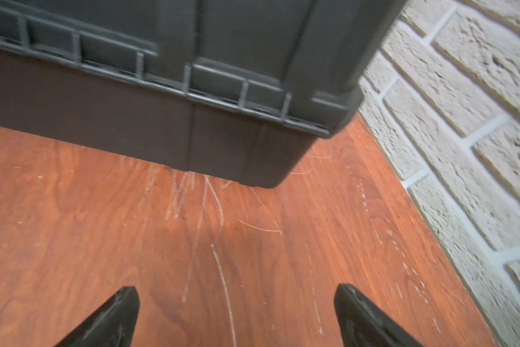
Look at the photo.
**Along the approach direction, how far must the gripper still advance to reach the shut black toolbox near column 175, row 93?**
6.6 cm

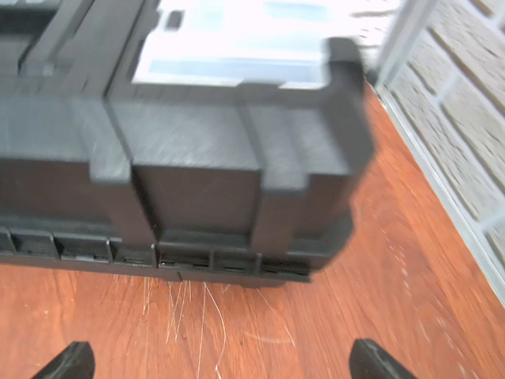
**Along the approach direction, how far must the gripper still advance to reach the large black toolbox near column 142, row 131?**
5.4 cm

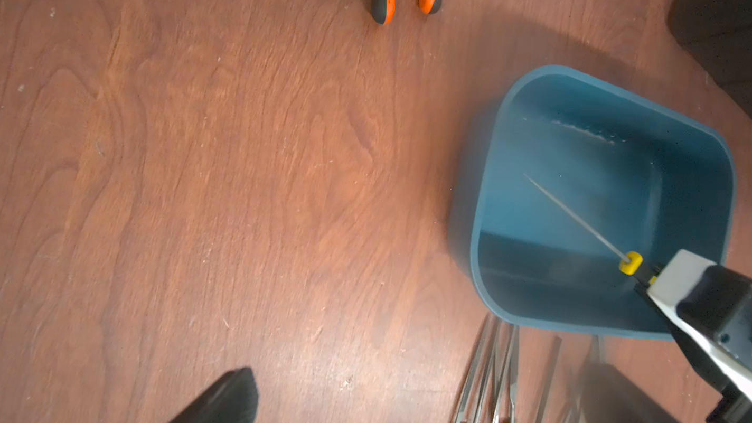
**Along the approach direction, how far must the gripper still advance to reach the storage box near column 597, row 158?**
24.3 cm

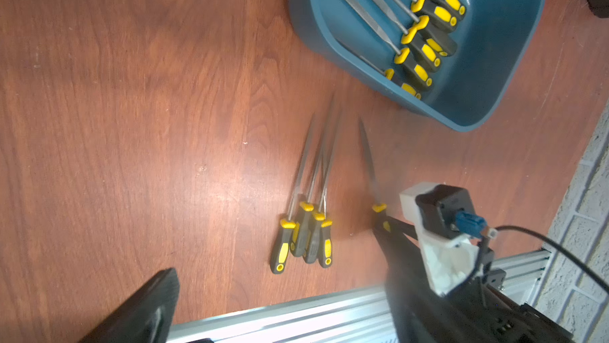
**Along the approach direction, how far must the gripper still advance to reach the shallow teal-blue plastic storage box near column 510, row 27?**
19.7 cm

